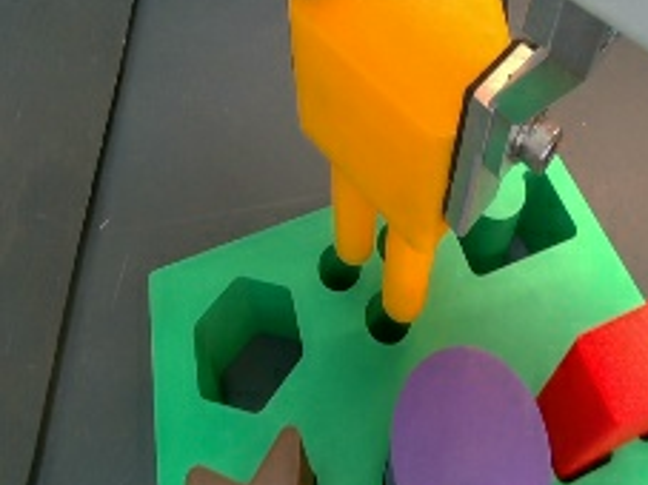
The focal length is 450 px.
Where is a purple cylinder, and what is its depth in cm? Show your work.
Pixel: (469, 475)
Edges: (389, 460), (549, 460)
Apparent span = 549 − 389 = 160 px
Actual span ≈ 4.9 cm
Distance from the camera = focal length × actual span / apparent span = 450 × 4.9 / 160 = 13.8 cm
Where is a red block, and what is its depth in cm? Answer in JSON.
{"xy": [626, 380], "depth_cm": 14.5}
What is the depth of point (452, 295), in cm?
21.7
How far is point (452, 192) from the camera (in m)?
0.121
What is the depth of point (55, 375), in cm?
25.4
